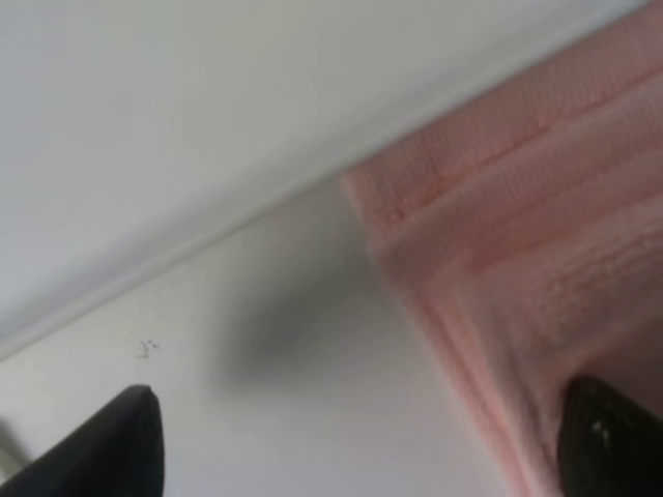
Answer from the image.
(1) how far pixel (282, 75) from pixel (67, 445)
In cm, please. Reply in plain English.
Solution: A string stretched from pixel (282, 75) to pixel (67, 445) would measure 8.0 cm.
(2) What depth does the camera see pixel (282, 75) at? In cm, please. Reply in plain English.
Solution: The image puts pixel (282, 75) at a depth of 12.8 cm.
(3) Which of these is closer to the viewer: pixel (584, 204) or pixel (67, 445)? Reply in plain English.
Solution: For pixel (584, 204) versus pixel (67, 445), closer to the camera is pixel (67, 445).
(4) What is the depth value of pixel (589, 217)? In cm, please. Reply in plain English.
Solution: The depth of pixel (589, 217) is 12.6 cm.
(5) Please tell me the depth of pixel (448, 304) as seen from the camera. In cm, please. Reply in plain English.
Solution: The estimated depth of pixel (448, 304) from the camera is 13.1 cm.
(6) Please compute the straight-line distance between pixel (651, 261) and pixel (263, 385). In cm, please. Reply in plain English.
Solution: Measured point to point, pixel (651, 261) and pixel (263, 385) are 8.5 cm apart.
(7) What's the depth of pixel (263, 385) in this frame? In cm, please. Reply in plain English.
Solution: The z-distance from the camera to pixel (263, 385) is 14.1 cm.
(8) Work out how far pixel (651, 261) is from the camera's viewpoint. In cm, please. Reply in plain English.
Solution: The range from the camera to pixel (651, 261) is 12.7 cm.
